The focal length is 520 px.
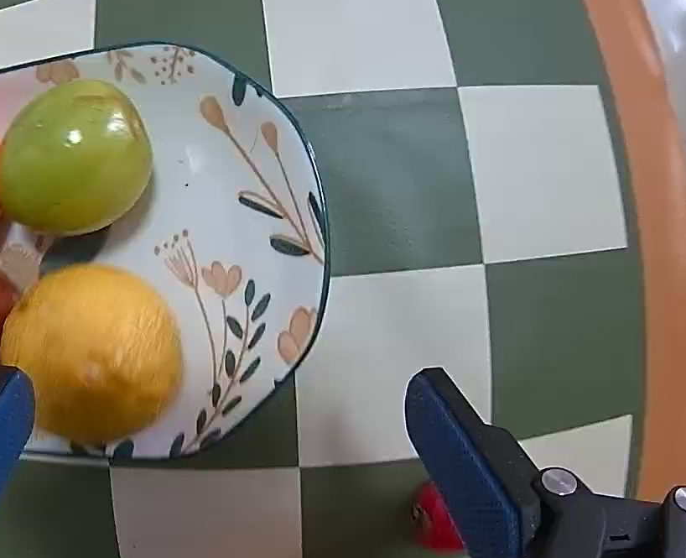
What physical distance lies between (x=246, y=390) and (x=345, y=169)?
9.5cm

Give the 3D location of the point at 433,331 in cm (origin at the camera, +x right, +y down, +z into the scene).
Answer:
(3.7, 2.1, 20.7)

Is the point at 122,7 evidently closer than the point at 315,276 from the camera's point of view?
No

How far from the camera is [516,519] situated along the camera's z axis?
0.077 m

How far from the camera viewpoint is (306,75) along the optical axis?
207 mm

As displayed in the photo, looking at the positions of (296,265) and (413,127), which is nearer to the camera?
(296,265)

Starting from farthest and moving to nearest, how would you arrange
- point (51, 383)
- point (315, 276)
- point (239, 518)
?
point (239, 518), point (315, 276), point (51, 383)

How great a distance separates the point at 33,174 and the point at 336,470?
161 mm

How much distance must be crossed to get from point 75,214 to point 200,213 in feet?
0.170

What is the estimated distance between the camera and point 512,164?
0.212 meters

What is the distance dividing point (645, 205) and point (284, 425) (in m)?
0.191

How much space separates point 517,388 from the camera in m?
0.209

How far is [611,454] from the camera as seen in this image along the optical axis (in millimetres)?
212

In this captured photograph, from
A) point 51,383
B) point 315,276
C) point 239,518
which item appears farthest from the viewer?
point 239,518

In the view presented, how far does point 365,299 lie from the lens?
205mm

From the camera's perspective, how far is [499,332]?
20.9cm

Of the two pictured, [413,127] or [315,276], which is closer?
[315,276]

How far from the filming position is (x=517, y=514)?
0.077 meters

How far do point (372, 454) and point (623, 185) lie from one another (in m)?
0.164

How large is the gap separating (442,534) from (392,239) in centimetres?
11.9

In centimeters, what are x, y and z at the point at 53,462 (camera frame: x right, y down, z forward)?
(-12.3, 8.6, 19.3)

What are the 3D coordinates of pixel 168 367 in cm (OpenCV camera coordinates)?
(-5.3, 2.8, 15.1)

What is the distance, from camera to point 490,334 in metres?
0.209
